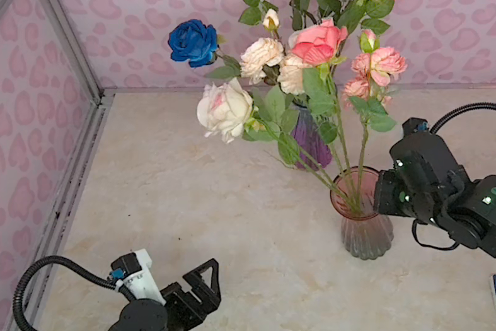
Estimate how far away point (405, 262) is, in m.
0.928
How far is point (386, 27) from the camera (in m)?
0.826
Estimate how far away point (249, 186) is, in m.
1.044
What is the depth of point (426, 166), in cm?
57.1
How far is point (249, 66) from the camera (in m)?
0.690
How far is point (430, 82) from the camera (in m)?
1.262
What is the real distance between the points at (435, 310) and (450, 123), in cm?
39.1
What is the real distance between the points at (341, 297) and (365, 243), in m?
0.118
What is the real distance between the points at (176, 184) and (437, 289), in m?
0.589
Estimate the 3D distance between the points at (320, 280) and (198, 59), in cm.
48.1
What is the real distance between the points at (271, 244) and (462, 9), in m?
0.687
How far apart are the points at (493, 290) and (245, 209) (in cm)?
51.1
